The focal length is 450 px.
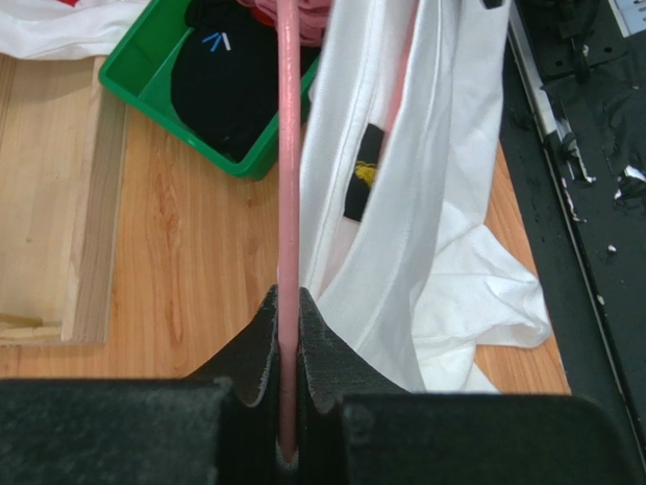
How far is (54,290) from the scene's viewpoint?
53.3cm

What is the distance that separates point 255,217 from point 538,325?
28.9 cm

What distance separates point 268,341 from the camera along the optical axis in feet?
0.322

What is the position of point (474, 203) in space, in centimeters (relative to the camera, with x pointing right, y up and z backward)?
(12.9, 3.3, -39.5)

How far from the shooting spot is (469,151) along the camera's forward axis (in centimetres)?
38.2

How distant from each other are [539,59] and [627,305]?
0.238 metres

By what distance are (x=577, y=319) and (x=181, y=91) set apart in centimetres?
47.6

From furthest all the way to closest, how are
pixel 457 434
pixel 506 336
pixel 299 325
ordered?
1. pixel 506 336
2. pixel 299 325
3. pixel 457 434

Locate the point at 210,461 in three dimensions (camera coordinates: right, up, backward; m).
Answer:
(-0.008, -0.016, -0.032)

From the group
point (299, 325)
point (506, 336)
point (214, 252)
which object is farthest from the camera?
point (214, 252)

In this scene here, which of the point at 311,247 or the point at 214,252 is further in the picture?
the point at 214,252

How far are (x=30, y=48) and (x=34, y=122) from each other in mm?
108

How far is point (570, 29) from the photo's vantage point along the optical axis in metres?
0.437

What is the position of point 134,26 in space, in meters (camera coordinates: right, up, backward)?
(-0.228, 0.261, -0.527)

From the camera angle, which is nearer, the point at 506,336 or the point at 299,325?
the point at 299,325

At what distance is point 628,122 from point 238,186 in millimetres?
379

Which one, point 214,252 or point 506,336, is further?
point 214,252

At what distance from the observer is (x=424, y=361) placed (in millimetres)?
374

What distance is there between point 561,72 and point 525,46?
48 mm

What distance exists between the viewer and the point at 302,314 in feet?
0.384

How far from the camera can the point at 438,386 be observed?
1.205 ft

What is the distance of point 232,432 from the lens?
0.133 ft

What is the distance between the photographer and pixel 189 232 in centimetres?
50.8
